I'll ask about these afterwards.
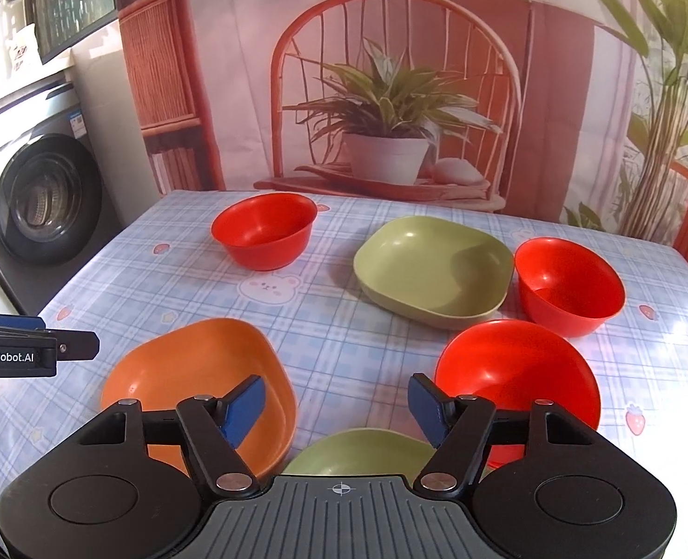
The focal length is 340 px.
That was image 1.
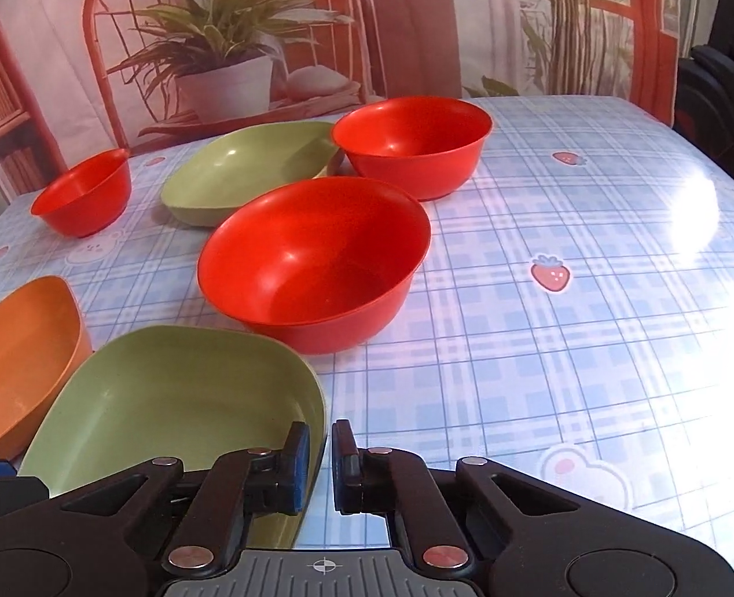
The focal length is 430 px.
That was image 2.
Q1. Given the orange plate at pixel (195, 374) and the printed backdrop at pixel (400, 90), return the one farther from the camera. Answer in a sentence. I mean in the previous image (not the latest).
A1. Depth comparison of the orange plate at pixel (195, 374) and the printed backdrop at pixel (400, 90): the farther is the printed backdrop.

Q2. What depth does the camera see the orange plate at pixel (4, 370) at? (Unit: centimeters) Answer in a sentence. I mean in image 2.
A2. Relative to the camera, the orange plate at pixel (4, 370) sits at a depth of 23.8 centimeters.

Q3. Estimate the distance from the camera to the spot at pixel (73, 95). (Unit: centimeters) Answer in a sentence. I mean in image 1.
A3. The estimated depth of the spot at pixel (73, 95) from the camera is 89.8 centimeters.

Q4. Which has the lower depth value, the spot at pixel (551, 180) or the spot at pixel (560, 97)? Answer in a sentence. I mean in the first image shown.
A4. Of the spot at pixel (551, 180) and the spot at pixel (560, 97), the one in front from the camera's view is the spot at pixel (560, 97).

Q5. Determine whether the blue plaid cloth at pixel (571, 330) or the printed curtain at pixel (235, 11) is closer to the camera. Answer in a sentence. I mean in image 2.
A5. For the blue plaid cloth at pixel (571, 330) versus the printed curtain at pixel (235, 11), closer to the camera is the blue plaid cloth.

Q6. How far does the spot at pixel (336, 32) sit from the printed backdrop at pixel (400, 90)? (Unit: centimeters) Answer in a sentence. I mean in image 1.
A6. The printed backdrop at pixel (400, 90) and the spot at pixel (336, 32) sit about 13.8 centimeters from each other.

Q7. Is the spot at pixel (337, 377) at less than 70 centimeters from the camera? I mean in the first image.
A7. yes

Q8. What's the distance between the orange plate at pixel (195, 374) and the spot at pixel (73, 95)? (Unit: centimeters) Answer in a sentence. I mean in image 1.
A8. The distance separating the orange plate at pixel (195, 374) and the spot at pixel (73, 95) is roughly 138.1 centimeters.

